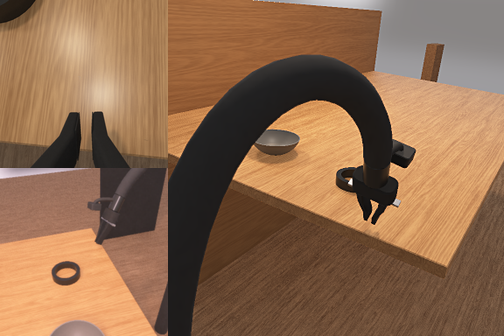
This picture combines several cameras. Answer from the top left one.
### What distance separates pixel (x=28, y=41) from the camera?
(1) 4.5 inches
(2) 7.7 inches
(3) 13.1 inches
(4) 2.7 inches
(2) 7.7 inches

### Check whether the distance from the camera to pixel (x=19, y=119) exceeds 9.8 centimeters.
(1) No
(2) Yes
(2) Yes

